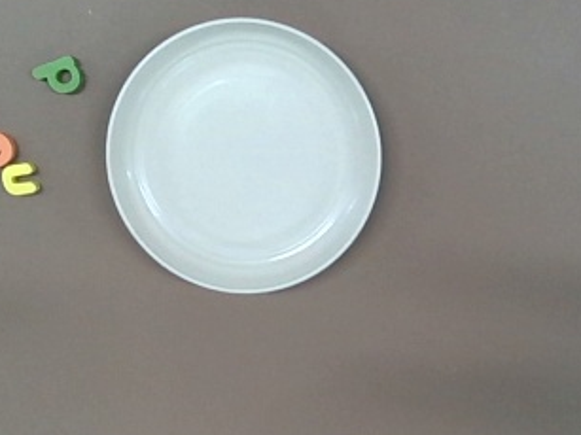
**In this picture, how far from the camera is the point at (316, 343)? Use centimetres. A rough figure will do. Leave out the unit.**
59

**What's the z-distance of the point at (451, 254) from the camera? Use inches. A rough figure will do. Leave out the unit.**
22

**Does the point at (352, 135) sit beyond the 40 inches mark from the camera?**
no

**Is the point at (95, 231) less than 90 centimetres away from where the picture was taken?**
yes

